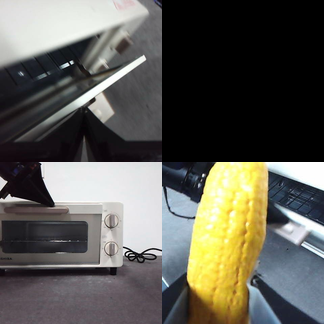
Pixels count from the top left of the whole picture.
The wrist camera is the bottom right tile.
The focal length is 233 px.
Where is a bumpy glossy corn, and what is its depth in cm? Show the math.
Position in the image: (228, 240)
Edge pixels: (190, 247), (258, 257)
Size in pixels = sqrt((258 - 190)^2 + (257 - 247)^2) = 69 px
Actual size ≈ 3.3 cm
Depth = focal length * actual size / size in pixels = 233 * 3.3 / 69 = 11.1 cm
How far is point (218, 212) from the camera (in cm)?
10.6
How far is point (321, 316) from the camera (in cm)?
41.9
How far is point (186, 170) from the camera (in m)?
0.302
